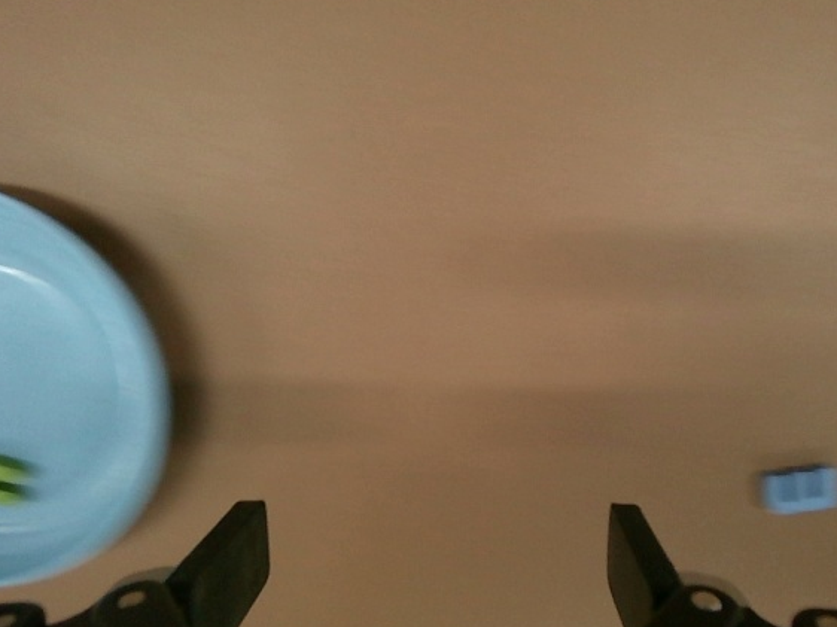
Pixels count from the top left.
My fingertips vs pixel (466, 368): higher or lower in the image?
In the image, the fingertips appear lower than pixel (466, 368).
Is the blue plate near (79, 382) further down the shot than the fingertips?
No.
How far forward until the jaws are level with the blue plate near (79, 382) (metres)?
Around 0.124 metres forward.
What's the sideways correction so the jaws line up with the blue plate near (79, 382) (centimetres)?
18.7 centimetres left to line up with the blue plate near (79, 382).
